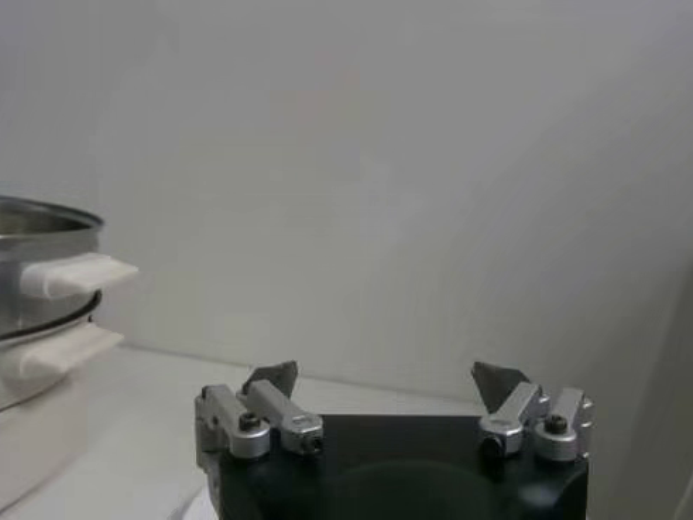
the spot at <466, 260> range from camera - 64.9 cm.
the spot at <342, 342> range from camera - 68.5 cm.
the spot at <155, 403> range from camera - 55.2 cm.
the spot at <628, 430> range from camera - 66.3 cm.
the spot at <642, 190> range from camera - 60.8 cm.
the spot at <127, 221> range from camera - 69.5 cm.
